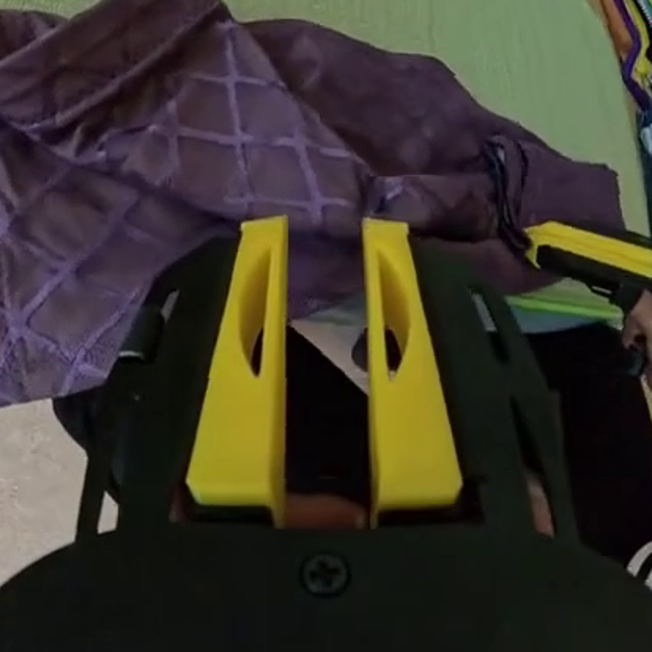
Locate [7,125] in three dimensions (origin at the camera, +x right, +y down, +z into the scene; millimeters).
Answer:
(-213, -122, 226)

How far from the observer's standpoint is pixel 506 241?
50.5 cm

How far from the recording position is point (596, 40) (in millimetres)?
925

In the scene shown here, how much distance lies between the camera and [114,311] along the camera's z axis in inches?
10.43

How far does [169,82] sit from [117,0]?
0.067 metres

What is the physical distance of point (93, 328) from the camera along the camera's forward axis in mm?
259

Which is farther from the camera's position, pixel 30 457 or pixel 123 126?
pixel 30 457

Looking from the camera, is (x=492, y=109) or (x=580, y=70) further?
(x=580, y=70)

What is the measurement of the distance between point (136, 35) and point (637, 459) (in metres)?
0.772

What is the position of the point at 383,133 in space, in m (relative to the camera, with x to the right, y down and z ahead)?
(0.058, -0.189, 0.406)

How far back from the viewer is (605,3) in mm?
1000

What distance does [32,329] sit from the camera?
0.250 metres

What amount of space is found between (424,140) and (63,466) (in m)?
0.950

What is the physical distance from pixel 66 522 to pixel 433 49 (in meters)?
1.153

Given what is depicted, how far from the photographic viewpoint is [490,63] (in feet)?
1.950

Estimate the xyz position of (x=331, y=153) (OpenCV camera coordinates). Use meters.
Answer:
(0.004, -0.118, 0.288)

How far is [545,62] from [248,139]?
2.517 ft

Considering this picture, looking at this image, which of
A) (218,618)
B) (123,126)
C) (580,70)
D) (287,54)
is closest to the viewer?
(218,618)

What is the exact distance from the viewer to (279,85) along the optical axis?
0.924 ft

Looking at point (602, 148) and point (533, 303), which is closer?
point (533, 303)

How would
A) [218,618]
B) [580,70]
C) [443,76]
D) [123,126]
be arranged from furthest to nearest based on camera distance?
[580,70] → [443,76] → [123,126] → [218,618]

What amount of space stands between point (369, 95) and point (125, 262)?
28.0cm

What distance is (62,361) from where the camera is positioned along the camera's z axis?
0.832 feet
